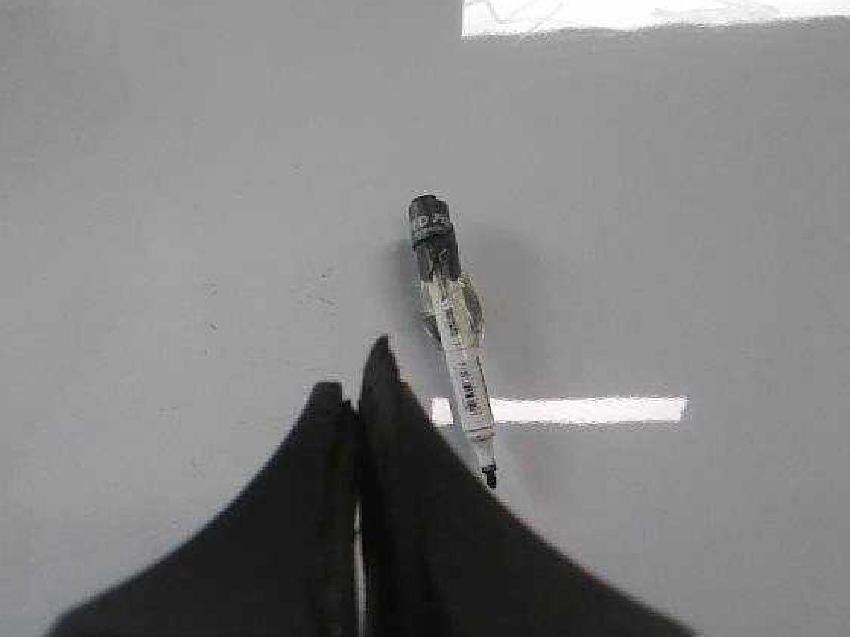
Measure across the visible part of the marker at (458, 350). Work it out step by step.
True size ≈ 13.2 cm
Opposite edges: (428, 195), (483, 474)
Size in the image = sqrt((483 - 428)^2 + (474 - 195)^2) = 284 px
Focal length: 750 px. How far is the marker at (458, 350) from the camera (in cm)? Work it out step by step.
Depth = focal length * true size / size in the image = 750 * 13.2 / 284 = 34.9 cm
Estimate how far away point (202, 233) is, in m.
0.386
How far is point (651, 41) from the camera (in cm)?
40.8
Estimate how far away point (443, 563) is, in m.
0.065
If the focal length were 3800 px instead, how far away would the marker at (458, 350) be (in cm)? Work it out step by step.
Depth = focal length * true size / size in the image = 3800 * 13.2 / 284 = 176.6 cm
